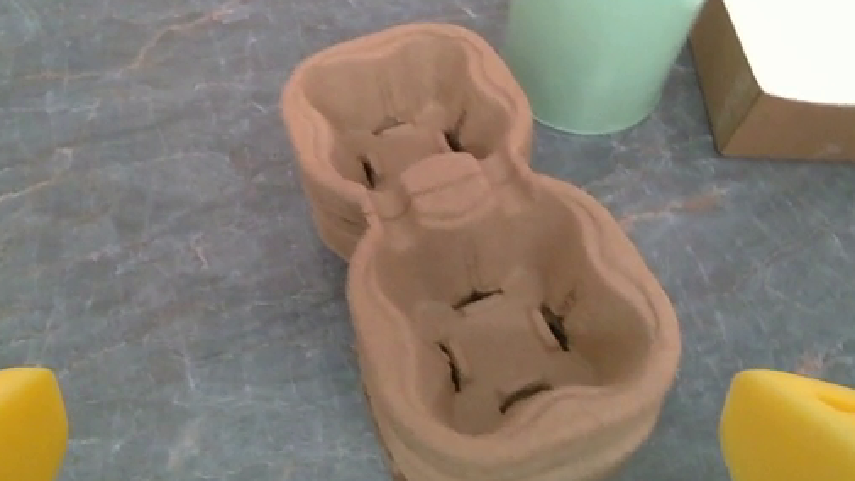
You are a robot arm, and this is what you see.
(1) How should I move, left or right, to get my gripper in line with the stacked brown cup carriers at pixel (x=485, y=292)? Tell me briefly.
Solution: Right, that's it.
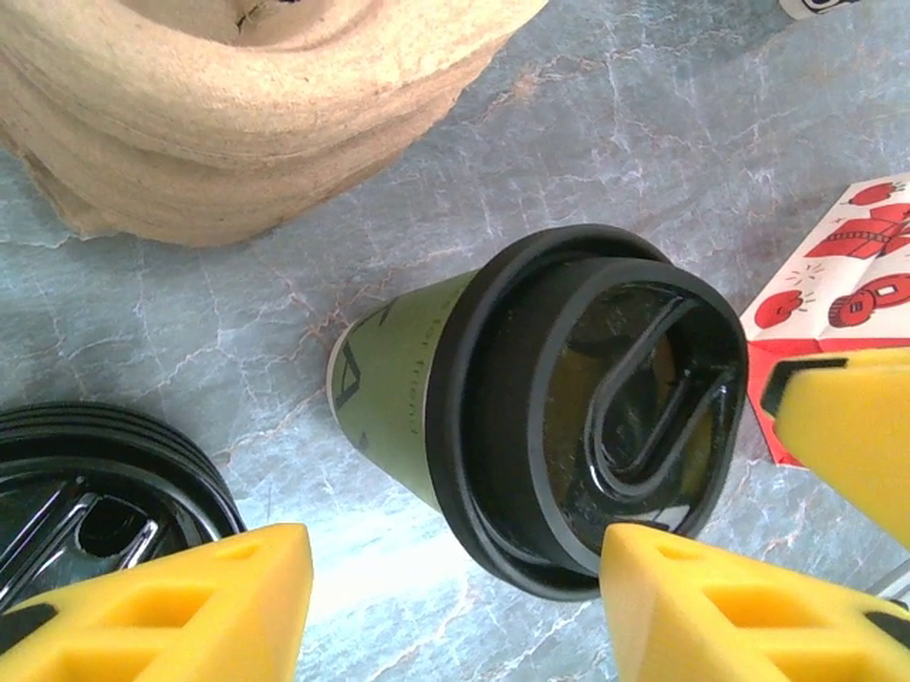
(2) How should I move, left or right, to get my gripper in line with the takeout coffee at pixel (x=405, y=411)? Tell me briefly.
Solution: Left, that's it.
